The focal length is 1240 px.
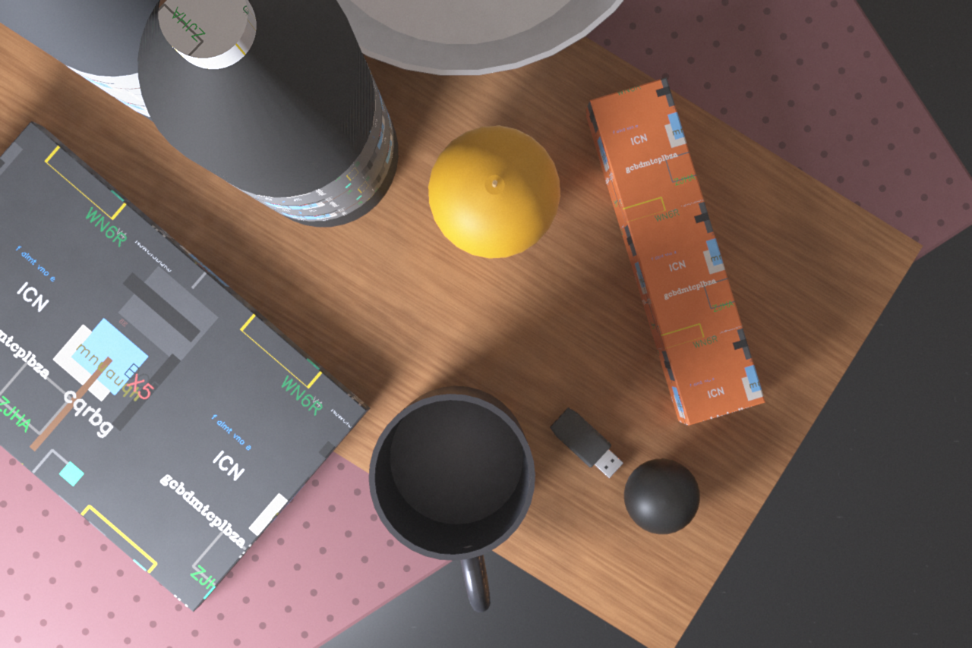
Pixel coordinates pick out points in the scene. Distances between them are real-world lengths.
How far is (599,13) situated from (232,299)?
0.856ft

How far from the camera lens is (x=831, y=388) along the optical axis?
726 mm

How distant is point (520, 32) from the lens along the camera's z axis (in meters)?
0.724

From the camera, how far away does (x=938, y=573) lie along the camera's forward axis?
1355 mm

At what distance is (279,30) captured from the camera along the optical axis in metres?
0.450

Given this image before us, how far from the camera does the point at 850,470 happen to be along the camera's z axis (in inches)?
53.40

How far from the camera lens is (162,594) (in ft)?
2.376

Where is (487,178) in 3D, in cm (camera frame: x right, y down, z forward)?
(0.1, -7.7, 65.9)

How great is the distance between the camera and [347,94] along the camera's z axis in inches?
19.32

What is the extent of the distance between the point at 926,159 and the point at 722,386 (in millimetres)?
187

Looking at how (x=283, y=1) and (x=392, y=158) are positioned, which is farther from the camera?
(x=392, y=158)

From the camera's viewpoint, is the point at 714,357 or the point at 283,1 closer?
the point at 283,1

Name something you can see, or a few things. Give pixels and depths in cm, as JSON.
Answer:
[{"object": "bottle", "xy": [271, 103], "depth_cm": 46.1}]

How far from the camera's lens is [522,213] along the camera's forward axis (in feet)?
2.178

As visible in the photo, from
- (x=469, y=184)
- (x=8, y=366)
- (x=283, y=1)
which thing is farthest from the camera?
(x=8, y=366)

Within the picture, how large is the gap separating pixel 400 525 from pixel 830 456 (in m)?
0.831

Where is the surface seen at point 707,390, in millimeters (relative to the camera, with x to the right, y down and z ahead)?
(123, 37, 688)

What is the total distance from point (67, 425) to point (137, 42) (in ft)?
0.861
